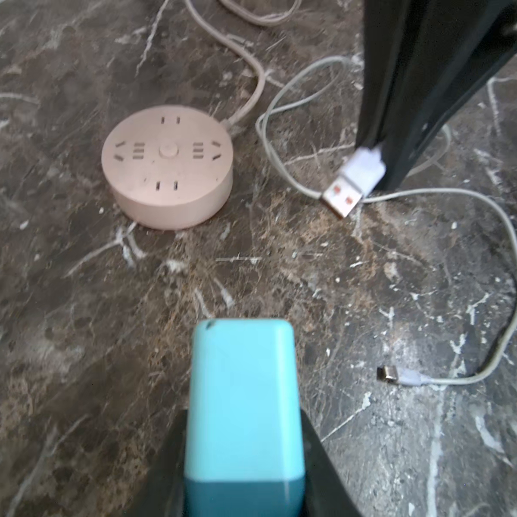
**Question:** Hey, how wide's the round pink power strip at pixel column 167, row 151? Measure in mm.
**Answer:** Looks like 95 mm.

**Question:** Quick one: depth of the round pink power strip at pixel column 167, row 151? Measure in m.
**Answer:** That's 0.223 m.

